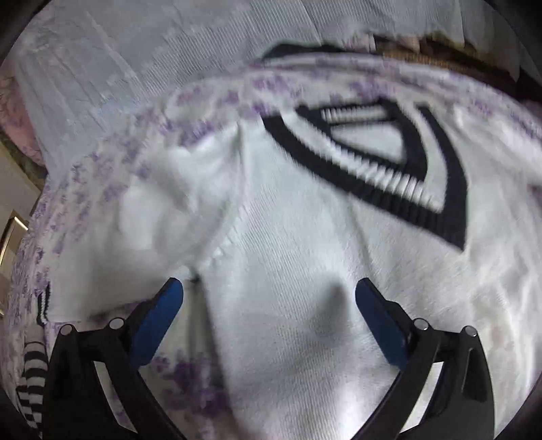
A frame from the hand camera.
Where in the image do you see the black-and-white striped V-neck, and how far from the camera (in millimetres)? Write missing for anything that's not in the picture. [390, 190], 138 millimeters
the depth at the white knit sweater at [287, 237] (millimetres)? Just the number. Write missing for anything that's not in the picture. 129
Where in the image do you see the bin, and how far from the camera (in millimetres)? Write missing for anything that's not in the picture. missing
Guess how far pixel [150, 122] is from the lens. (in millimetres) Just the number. 319
